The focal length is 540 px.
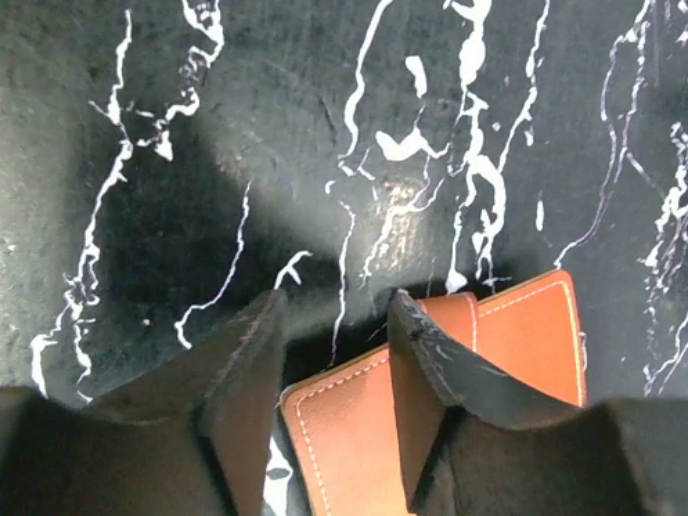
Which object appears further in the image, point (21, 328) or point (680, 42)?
point (680, 42)

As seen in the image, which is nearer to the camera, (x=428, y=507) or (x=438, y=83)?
(x=428, y=507)

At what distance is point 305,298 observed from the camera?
15.7cm

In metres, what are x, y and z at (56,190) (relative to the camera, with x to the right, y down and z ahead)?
(-0.066, -0.016, 0.122)

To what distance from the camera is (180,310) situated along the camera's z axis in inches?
5.59

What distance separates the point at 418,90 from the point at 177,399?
0.373 ft

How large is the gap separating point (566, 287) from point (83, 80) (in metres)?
0.155

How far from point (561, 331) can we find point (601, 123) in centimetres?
7.4

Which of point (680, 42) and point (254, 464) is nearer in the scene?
point (254, 464)

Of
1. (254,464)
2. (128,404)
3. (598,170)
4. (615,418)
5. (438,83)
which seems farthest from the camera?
(598,170)

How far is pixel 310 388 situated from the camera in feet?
0.491

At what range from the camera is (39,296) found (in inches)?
4.98

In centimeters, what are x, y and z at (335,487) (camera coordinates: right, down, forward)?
(-0.2, 6.7, 16.0)

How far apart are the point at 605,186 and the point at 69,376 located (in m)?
0.184

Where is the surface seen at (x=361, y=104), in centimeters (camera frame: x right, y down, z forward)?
(0.5, -4.3, 14.8)

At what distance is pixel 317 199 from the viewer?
0.493ft

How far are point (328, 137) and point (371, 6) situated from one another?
37mm

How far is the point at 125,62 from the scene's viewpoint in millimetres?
121

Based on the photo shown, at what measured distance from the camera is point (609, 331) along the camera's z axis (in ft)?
0.719

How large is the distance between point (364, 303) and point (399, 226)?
0.026m

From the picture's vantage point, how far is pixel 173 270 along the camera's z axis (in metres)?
0.138

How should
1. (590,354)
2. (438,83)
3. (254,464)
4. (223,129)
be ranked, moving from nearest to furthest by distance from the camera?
(254,464)
(223,129)
(438,83)
(590,354)

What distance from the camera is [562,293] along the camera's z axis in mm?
181
